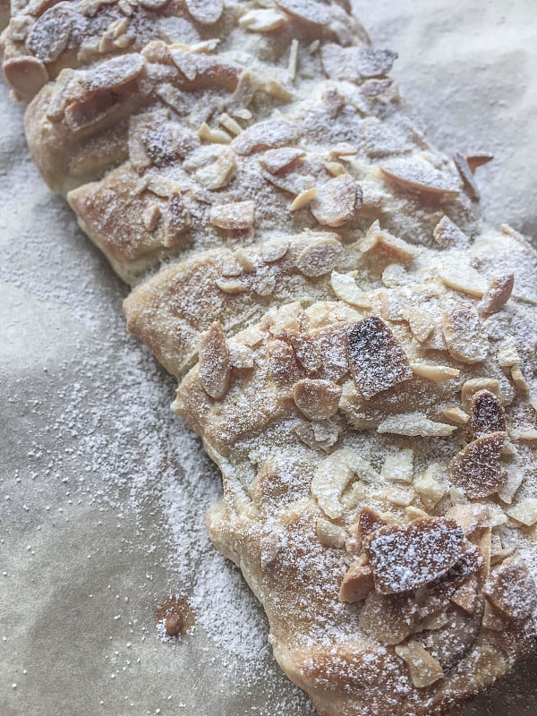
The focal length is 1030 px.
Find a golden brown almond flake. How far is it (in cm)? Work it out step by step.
Pixel: (413, 553)
Edge pixels: (371, 568), (464, 535)
Apparent size = sqrt((464 - 371)**2 + (568 - 535)**2) = 99 px
Physical size ~ 1.8 cm
Depth = focal length * physical size / apparent size = 1030 * 1.8 / 99 = 18.7 cm
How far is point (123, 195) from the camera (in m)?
0.238
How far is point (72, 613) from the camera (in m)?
0.223
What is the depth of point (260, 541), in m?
0.202
